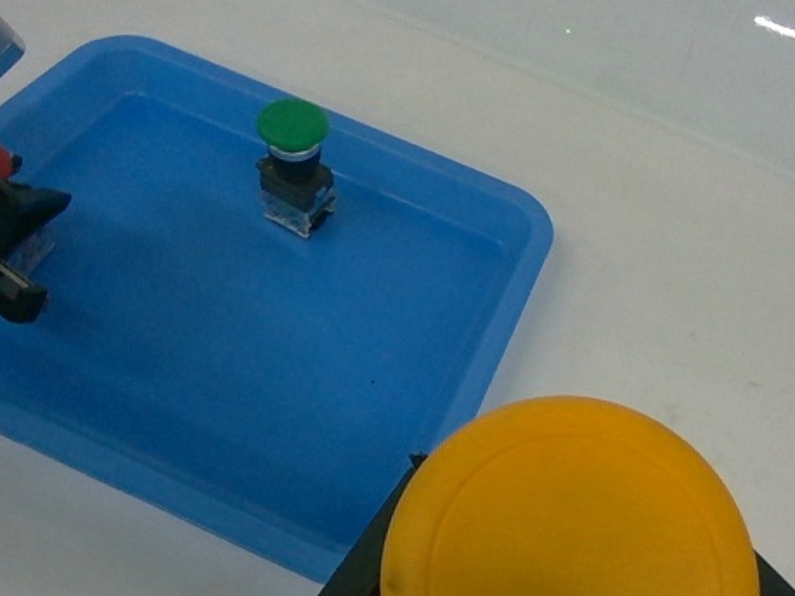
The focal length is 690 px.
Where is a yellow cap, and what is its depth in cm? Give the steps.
Pixel: (572, 576)
Edges: (383, 564), (754, 564)
Size in pixels = 754 - 383 = 371 px
Physical size ≈ 3.6 cm
Depth = focal length · physical size / size in pixels = 690 · 3.6 / 371 = 6.7 cm
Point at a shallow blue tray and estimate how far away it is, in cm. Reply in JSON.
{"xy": [248, 376], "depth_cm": 35.6}
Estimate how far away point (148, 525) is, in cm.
31.0
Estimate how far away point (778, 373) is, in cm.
42.6
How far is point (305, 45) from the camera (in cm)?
51.8
